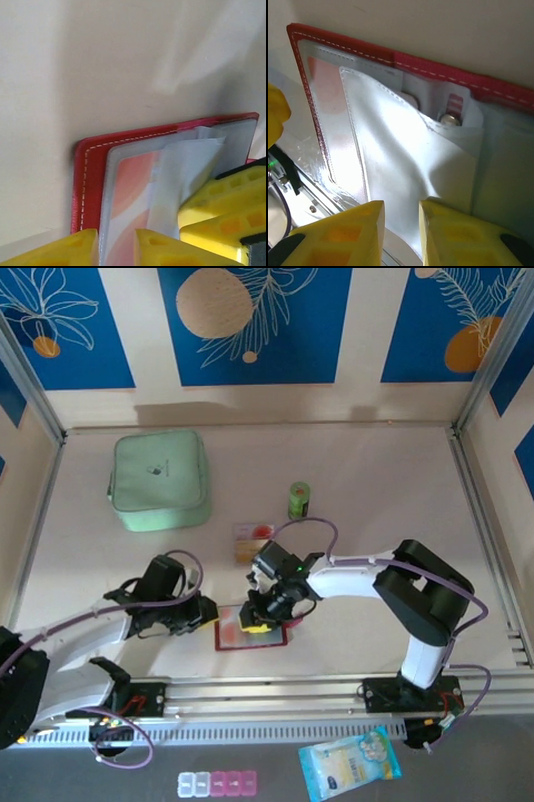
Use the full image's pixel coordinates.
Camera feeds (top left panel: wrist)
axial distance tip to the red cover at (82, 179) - 0.010 metres
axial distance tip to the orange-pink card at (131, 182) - 0.026 metres
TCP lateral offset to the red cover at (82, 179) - Left 0.012 metres
